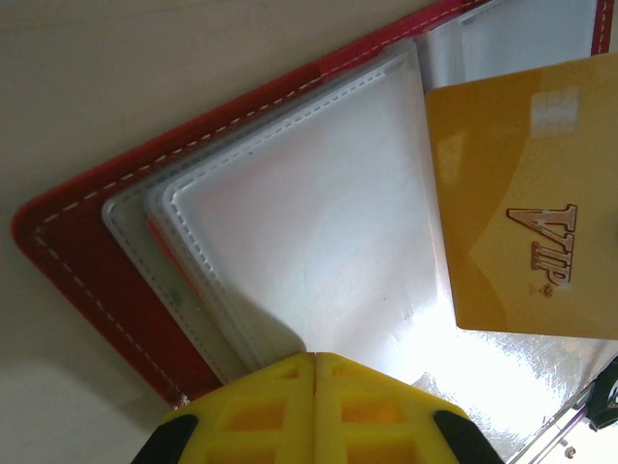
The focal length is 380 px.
the spot at pixel [570, 323] distance from viewpoint	105 mm.
the spot at pixel [467, 263]-the spot at pixel [28, 381] closer to camera	The spot at pixel [28, 381].
the spot at pixel [237, 375]/the spot at pixel [41, 324] farther from lens	The spot at pixel [237, 375].
depth at the card holder near [88, 280]	65 mm.
the spot at pixel [365, 158] distance from viewpoint	85 mm.
the spot at pixel [491, 91] range from camera	85 mm.
the spot at pixel [570, 323] / the card holder near [88, 280] distance	119 mm.
